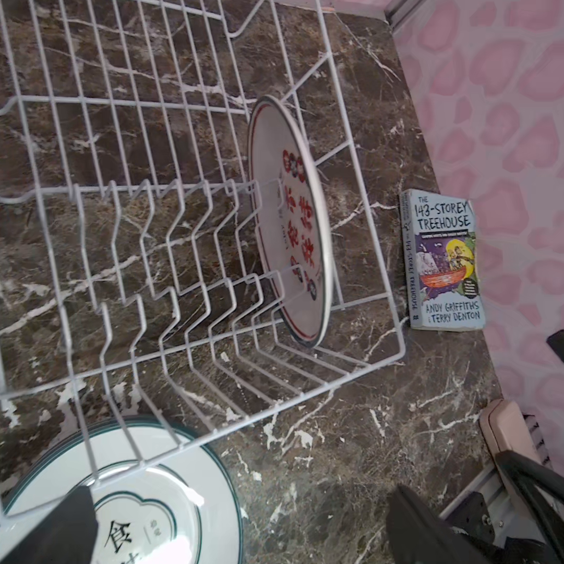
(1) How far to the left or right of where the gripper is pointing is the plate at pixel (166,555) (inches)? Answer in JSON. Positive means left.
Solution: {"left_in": 2.4}
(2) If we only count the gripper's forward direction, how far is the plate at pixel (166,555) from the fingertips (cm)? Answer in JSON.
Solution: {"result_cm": 12.0}
